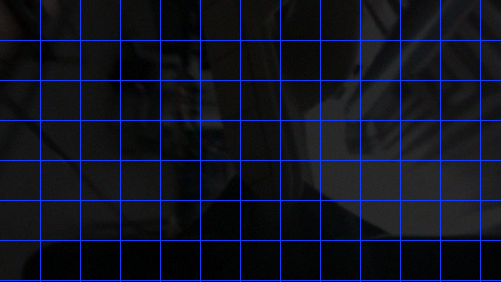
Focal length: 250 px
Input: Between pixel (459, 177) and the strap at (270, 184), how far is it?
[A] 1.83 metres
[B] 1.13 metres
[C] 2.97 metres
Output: [C]
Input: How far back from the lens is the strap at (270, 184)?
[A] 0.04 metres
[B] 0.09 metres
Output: [B]
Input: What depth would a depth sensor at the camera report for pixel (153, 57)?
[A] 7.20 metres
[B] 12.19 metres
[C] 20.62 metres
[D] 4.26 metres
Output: [D]
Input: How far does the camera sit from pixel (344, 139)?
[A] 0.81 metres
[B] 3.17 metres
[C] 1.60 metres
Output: [B]
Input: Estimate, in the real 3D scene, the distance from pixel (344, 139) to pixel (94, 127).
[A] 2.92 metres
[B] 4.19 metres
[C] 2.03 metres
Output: [A]
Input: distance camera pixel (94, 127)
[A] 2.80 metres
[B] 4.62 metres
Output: [A]
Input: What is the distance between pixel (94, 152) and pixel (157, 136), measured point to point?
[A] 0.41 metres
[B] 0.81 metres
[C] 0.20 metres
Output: [B]
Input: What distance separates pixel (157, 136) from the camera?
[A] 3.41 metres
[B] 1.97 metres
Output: [A]
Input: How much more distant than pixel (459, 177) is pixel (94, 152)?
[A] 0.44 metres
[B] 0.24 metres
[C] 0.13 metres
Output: [A]
